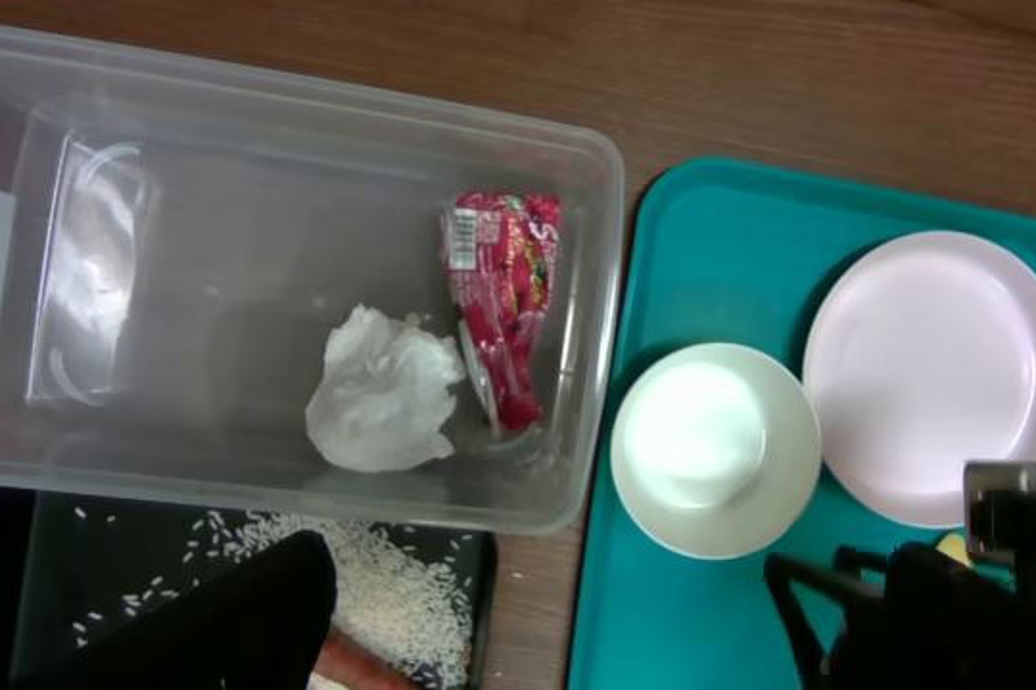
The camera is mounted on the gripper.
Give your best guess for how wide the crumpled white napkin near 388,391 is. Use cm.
about 7.1 cm
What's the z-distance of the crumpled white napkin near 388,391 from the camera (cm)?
about 31.9 cm
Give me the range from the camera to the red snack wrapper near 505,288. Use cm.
about 36.1 cm
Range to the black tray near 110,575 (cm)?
about 35.6 cm
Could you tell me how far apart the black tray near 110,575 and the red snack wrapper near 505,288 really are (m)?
about 0.282 m
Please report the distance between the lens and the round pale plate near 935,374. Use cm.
about 41.2 cm
